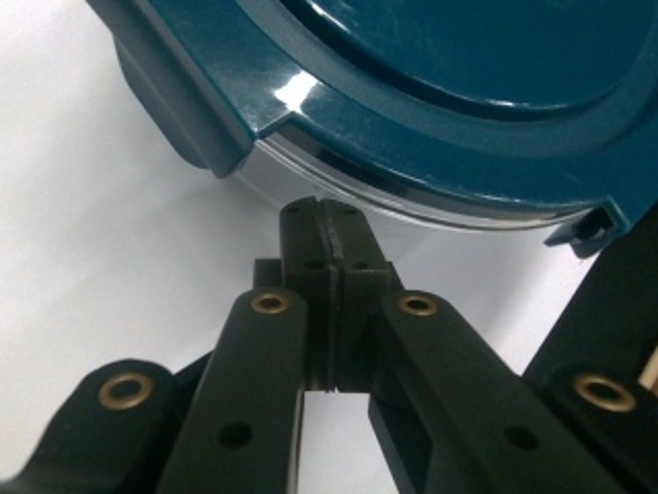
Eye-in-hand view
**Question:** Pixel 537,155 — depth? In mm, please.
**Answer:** 97 mm

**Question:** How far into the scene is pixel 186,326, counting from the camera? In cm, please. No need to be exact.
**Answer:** 12 cm

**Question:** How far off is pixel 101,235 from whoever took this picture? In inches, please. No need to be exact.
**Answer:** 5 in

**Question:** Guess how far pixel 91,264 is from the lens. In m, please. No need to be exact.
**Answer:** 0.12 m

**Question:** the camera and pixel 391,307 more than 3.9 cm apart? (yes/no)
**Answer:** Yes

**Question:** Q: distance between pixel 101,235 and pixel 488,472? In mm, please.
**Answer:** 112 mm

